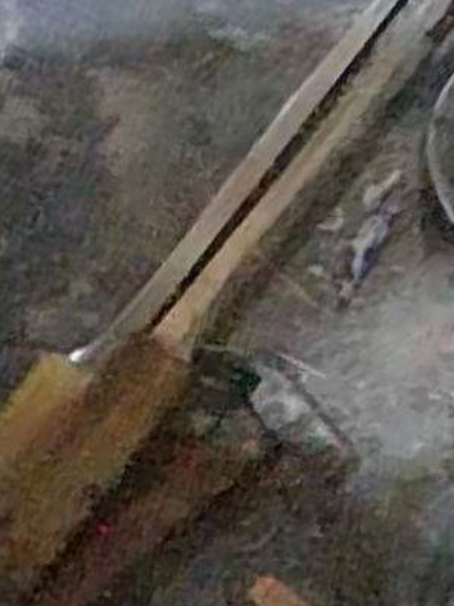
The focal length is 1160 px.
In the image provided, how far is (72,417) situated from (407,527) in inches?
6.01

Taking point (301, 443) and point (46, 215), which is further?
point (46, 215)

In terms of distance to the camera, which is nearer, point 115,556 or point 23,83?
point 115,556

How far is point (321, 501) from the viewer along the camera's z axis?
0.506 metres

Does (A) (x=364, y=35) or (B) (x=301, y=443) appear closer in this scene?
(B) (x=301, y=443)

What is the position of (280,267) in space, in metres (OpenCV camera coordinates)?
(0.025, -0.017, 0.536)

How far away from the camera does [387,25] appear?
1.811ft

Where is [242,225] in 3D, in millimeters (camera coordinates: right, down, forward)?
(7, -36, 536)

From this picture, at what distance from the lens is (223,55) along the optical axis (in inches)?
21.75

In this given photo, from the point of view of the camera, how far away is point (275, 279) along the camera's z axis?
1.758ft

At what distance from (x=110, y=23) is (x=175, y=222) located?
10.4 centimetres

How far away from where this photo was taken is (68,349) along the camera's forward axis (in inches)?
20.57

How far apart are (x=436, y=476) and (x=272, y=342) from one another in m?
0.094

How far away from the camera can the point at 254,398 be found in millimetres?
501

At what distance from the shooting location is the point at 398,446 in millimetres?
520

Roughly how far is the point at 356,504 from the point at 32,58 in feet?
0.849

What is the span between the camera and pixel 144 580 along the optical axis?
505 mm

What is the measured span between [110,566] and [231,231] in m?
0.156

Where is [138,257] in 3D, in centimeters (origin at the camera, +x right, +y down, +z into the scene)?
(-4.1, -2.1, 54.1)

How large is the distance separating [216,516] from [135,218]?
0.143 meters

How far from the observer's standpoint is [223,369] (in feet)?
1.666
